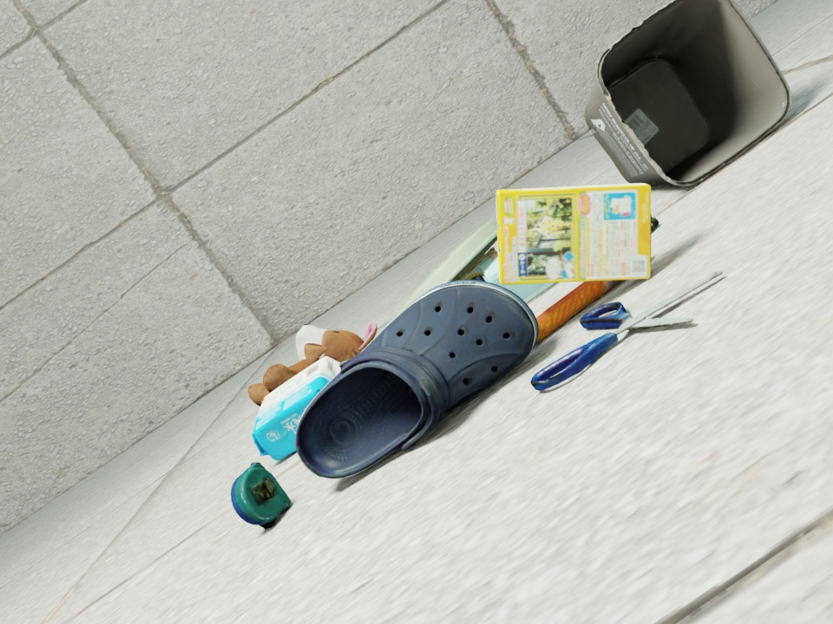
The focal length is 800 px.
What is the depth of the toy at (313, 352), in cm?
117.9
